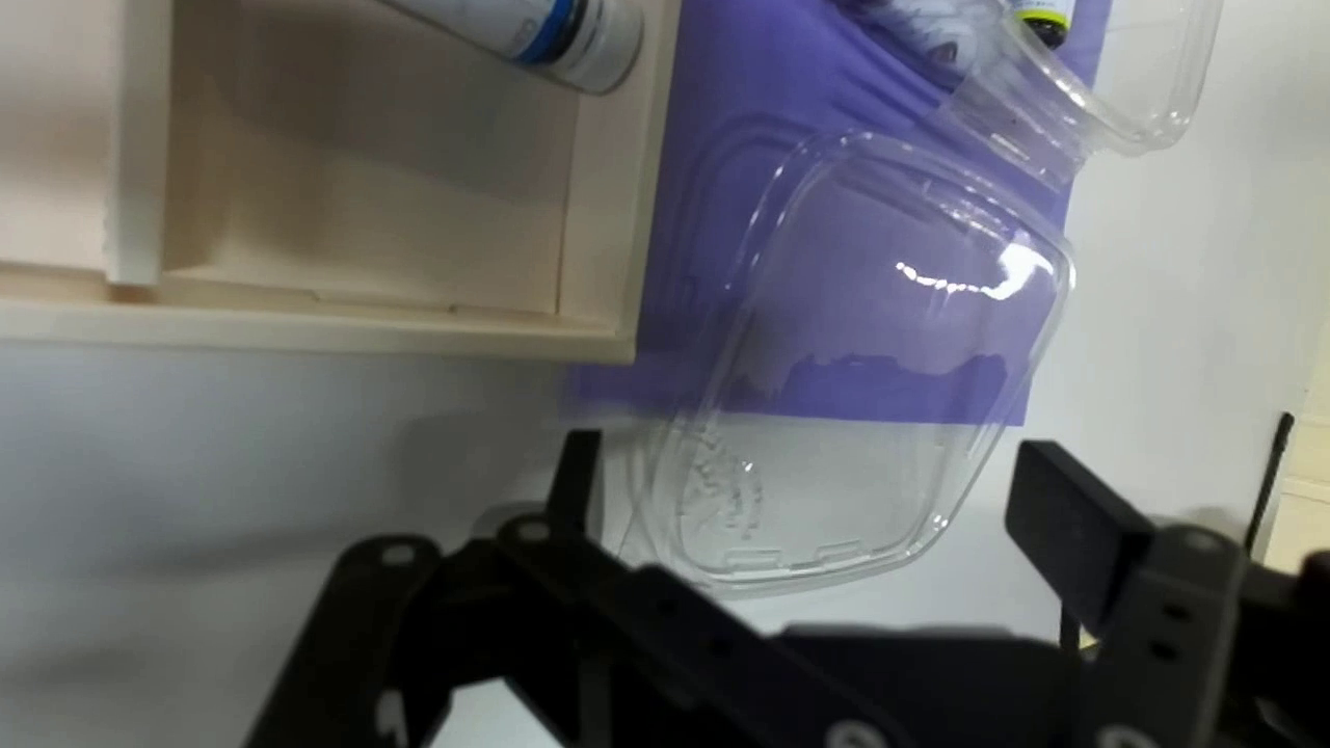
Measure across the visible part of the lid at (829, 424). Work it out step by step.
Real span: about 17.3 cm
Endpoints: (749, 590), (956, 165)
Span in the image = sqrt((956 - 749)^2 + (590 - 165)^2) = 473 px
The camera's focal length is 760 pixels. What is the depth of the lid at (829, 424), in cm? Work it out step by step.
Depth = focal length * real span / span in the image = 760 * 17.3 / 473 = 27.8 cm
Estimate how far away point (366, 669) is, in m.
0.086
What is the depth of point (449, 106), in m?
0.156
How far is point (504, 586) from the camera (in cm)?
11.1
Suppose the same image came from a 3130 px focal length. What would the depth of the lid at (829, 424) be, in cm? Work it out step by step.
Depth = focal length * real span / span in the image = 3130 * 17.3 / 473 = 114.5 cm
